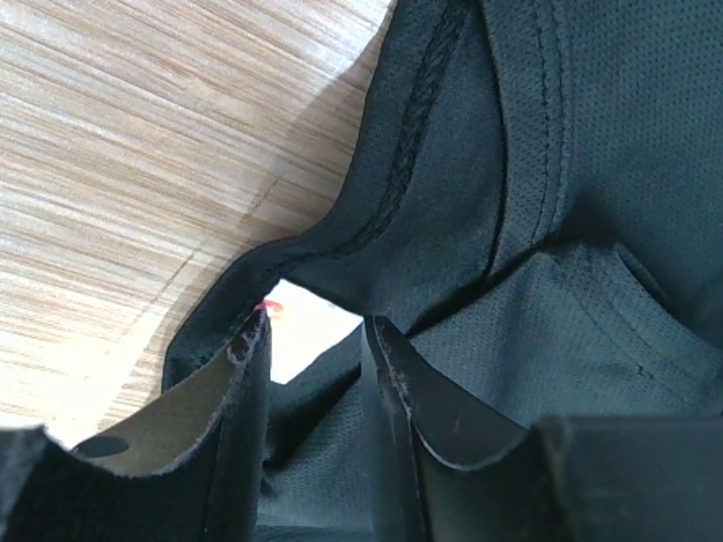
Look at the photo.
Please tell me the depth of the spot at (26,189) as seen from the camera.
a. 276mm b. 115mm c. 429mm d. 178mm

b.

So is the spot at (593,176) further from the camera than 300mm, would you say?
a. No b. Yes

a.

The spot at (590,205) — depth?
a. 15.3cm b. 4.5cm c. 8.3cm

a.

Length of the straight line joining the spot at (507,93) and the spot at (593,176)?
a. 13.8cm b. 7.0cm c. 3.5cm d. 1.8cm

c.

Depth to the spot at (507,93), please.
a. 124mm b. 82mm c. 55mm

a.

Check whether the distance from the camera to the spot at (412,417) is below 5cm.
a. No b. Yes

a.

